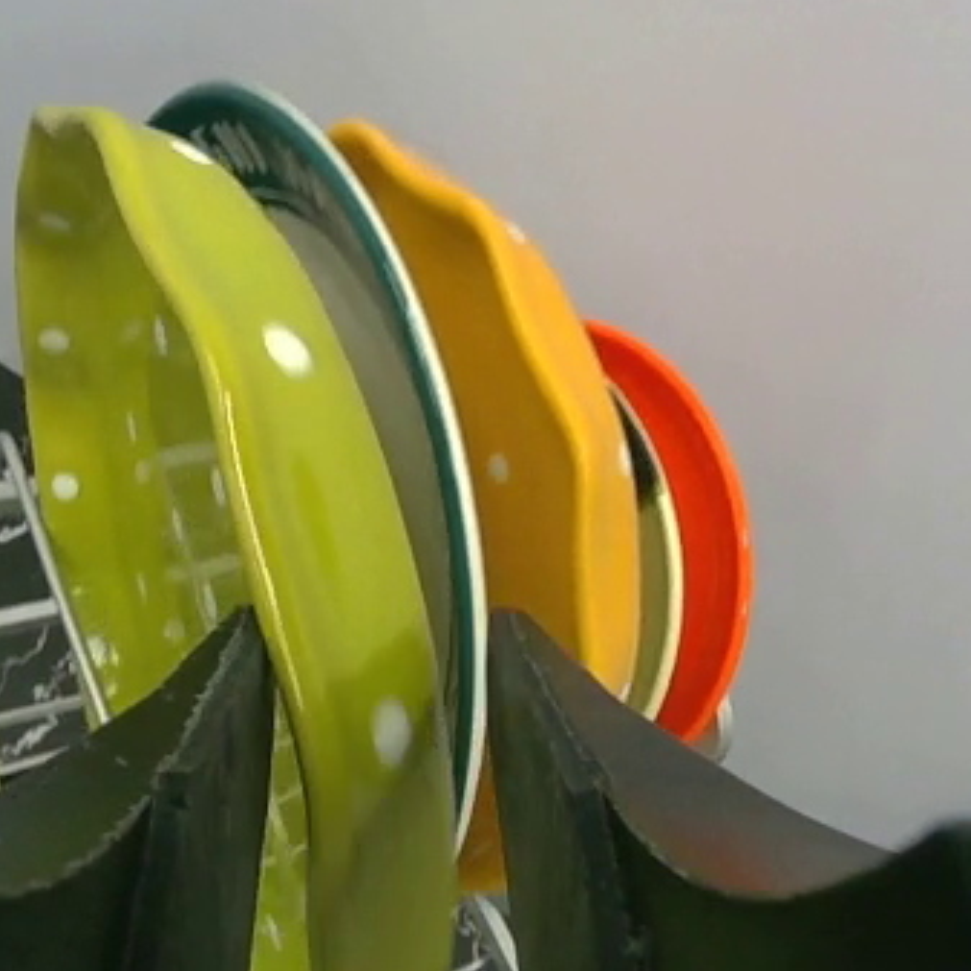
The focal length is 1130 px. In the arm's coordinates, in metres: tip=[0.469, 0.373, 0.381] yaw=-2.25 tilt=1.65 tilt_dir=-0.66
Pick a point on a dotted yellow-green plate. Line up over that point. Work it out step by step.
Dotted yellow-green plate: at (237, 430)
Going straight down, the gripper lands at: (378, 634)
Error right in the picture ~ -0.025 m
Error up in the picture ~ 0.008 m
Picture right, in the arm's axes = (cos(yaw), sin(yaw)) = (cos(-2.25), sin(-2.25)) = (-0.628, -0.778)
Picture up, in the arm's axes = (-sin(yaw), cos(yaw)) = (0.778, -0.628)
Move = error right * picture right + error up * picture up = -0.025 * (-0.628, -0.778) + 0.008 * (0.778, -0.628) = (0.022, 0.014) m
Goal = tip + move = (0.469, 0.373) + (0.022, 0.014) = (0.491, 0.387) m
Distance to move = sqrt(0.022**2 + 0.014**2) = 0.026 m
Already lined up (within 0.02 m)? 0.026 >= 0.02, so no
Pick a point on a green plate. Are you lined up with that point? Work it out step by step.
Green plate: at (249, 128)
Going straight down, the gripper lands at: (378, 634)
Error right in the picture ~ -0.028 m
Error up in the picture ~ 0.122 m
Picture right, in the arm's axes = (cos(yaw), sin(yaw)) = (cos(-2.25), sin(-2.25)) = (-0.628, -0.778)
Picture up, in the arm's axes = (-sin(yaw), cos(yaw)) = (0.778, -0.628)
Move = error right * picture right + error up * picture up = -0.028 * (-0.628, -0.778) + 0.122 * (0.778, -0.628) = (0.113, -0.055) m
Goal = tip + move = (0.469, 0.373) + (0.113, -0.055) = (0.582, 0.318) m
Distance to move = sqrt(0.113**2 + (-0.055)**2) = 0.126 m
Lined up (within 0.02 m)? 0.126 >= 0.02, so no
